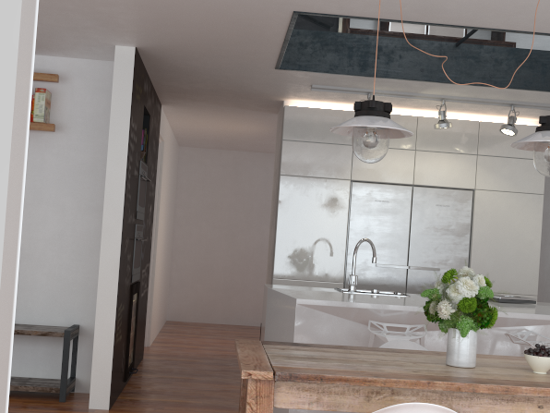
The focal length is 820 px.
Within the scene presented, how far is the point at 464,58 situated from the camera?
6149mm

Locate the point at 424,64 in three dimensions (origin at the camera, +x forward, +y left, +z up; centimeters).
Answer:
(613, -112, 106)

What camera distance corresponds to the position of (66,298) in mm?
6129

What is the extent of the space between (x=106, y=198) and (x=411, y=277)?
2983mm

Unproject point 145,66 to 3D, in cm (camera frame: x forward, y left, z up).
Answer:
(635, 100, 108)

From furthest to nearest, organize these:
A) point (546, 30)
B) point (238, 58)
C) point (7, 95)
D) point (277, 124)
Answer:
point (277, 124) → point (238, 58) → point (546, 30) → point (7, 95)

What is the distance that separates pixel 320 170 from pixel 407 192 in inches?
31.8

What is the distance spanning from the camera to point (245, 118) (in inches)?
341

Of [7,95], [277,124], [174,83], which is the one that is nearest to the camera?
[7,95]

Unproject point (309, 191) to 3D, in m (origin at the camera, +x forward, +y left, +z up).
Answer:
(7.26, -0.31, 0.13)

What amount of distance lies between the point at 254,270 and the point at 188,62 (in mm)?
6069

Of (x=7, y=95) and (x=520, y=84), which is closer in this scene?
(x=7, y=95)

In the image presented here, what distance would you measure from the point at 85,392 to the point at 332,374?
3.48m

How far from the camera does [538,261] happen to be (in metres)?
7.38

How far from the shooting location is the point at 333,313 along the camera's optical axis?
5346mm

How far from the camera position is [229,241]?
1179 centimetres

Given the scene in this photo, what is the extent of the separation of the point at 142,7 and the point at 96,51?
4.36 feet

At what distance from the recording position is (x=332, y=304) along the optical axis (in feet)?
17.4

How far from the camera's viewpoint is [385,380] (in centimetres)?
313

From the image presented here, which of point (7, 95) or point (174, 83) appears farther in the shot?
point (174, 83)

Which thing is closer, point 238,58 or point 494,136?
point 238,58

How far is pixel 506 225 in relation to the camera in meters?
7.37

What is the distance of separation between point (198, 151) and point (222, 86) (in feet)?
16.2
